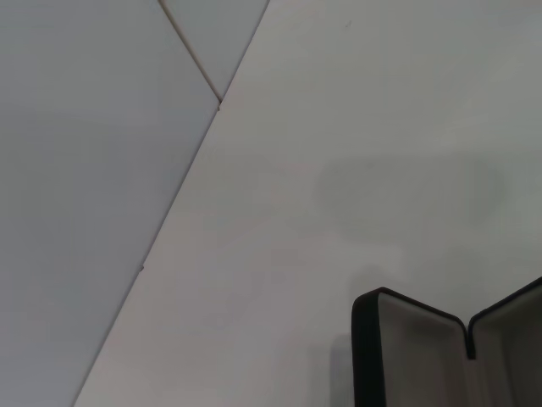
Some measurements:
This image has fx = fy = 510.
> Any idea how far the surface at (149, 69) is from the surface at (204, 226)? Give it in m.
approx 0.105 metres
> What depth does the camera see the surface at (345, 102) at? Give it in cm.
I'd estimate 35.6 centimetres.
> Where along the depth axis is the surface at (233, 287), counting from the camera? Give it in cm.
Estimated at 31.0 centimetres.
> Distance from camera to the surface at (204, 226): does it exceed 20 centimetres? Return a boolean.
True
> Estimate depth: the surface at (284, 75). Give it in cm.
Estimated at 38.9 centimetres.
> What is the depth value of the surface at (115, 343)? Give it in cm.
That's 31.7 centimetres.
